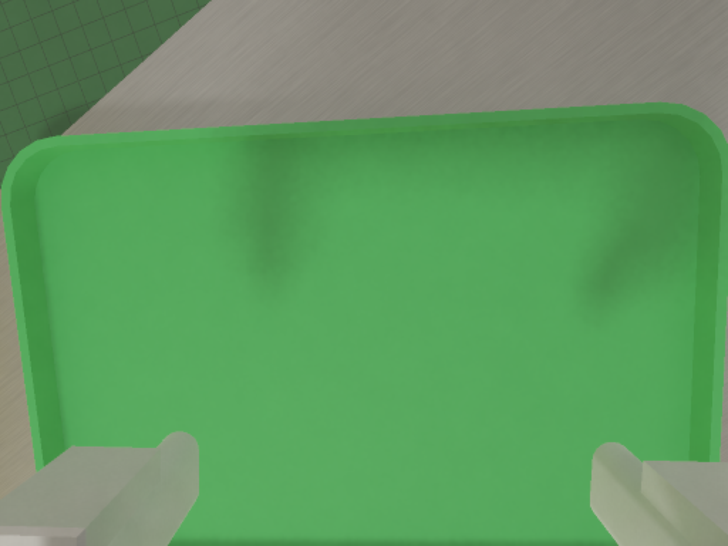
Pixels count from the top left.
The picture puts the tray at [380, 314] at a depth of 19.6 cm.
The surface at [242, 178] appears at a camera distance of 19.3 cm.
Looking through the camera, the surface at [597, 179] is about 18.4 cm away.
